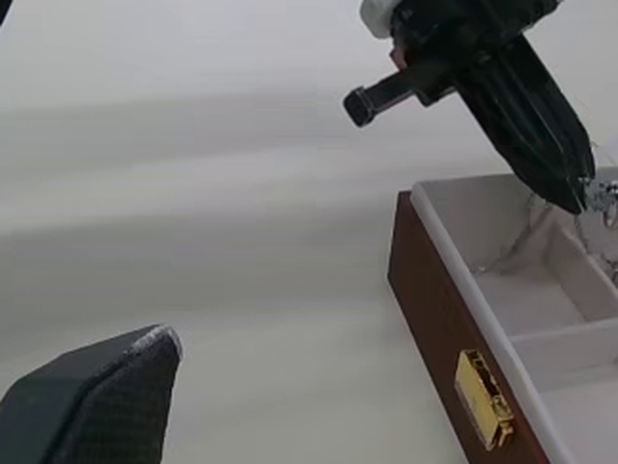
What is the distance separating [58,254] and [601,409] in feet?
0.844

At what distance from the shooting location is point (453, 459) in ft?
0.915

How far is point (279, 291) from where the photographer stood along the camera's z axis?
351mm

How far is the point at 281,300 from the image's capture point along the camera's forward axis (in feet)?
1.135

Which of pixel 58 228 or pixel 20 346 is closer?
pixel 20 346

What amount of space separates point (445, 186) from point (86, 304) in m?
0.167

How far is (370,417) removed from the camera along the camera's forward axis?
29.4 cm

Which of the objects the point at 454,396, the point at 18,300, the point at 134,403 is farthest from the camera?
the point at 18,300

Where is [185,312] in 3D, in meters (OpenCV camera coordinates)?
(-0.055, 0.036, 0.338)

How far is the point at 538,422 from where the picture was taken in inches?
8.77

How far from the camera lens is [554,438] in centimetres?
21.5

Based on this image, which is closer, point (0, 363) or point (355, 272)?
point (0, 363)

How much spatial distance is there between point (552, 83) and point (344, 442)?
16.8 centimetres

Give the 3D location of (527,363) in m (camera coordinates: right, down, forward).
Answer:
(0.089, 0.054, 0.296)

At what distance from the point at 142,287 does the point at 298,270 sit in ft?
0.240

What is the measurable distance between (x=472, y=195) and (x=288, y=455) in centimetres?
14.0

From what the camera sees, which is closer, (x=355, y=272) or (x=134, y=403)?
(x=134, y=403)

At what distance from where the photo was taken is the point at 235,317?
0.335m

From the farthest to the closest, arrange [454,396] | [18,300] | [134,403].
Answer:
[18,300]
[454,396]
[134,403]

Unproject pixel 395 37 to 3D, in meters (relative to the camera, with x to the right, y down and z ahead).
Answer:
(0.035, -0.078, 0.306)

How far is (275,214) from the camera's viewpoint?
399 millimetres

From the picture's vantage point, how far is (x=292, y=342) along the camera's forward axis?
0.325 m
